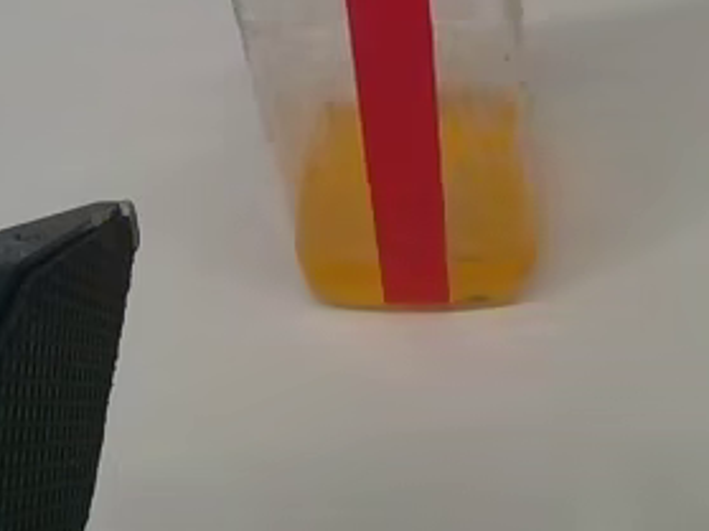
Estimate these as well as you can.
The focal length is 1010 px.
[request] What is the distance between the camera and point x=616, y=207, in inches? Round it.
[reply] 7 inches
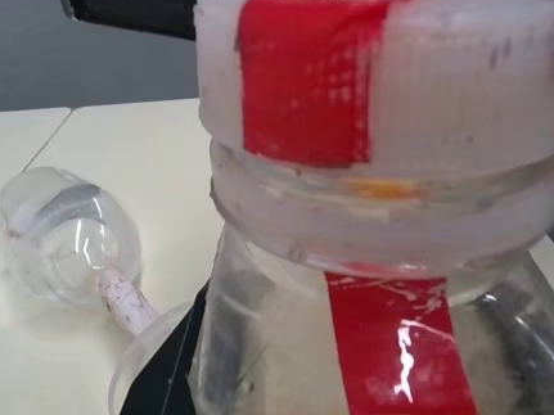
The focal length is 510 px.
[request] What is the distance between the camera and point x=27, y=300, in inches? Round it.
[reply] 12 inches
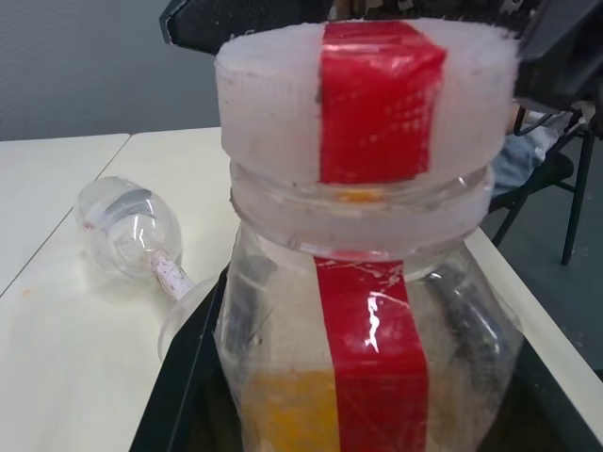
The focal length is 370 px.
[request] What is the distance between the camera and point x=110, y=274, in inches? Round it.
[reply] 10 inches
